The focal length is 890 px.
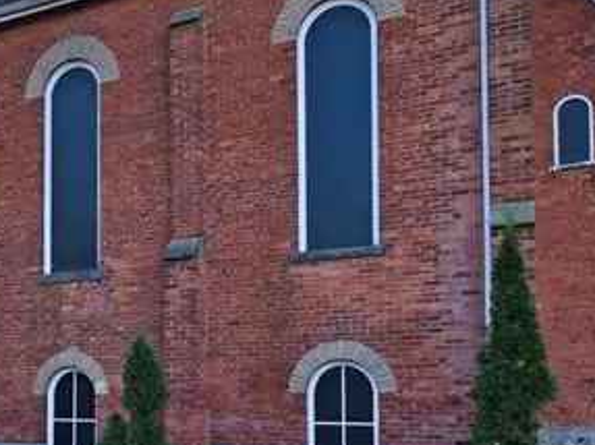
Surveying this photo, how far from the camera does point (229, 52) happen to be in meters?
12.5

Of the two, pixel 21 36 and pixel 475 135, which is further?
pixel 21 36

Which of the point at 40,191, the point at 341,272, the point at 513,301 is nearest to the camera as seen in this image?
the point at 513,301

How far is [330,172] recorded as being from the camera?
11810 millimetres

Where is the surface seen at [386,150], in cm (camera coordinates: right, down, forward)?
(109, -91, 1148)

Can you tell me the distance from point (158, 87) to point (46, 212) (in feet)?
8.83

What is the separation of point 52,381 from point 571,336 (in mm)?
7863

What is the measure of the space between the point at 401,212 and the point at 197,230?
9.08ft

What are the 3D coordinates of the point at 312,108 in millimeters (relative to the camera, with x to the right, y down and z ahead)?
(171, -1520, 12026)

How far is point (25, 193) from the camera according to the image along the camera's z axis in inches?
539

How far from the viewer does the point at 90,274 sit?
1294cm

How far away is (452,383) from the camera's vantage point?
35.0 feet

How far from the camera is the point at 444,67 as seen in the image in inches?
442

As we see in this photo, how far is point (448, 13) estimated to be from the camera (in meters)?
11.3

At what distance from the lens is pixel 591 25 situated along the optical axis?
14435 mm

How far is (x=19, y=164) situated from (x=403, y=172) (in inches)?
247

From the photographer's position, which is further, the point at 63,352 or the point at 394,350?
the point at 63,352

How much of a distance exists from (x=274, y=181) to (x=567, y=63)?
5.50 metres

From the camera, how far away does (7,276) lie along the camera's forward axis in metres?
13.6

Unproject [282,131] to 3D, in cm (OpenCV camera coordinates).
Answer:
(-21, -122, 1199)

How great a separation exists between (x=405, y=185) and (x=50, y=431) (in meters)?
6.44

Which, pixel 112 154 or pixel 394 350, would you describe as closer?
pixel 394 350

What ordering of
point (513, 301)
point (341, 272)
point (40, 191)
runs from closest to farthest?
1. point (513, 301)
2. point (341, 272)
3. point (40, 191)
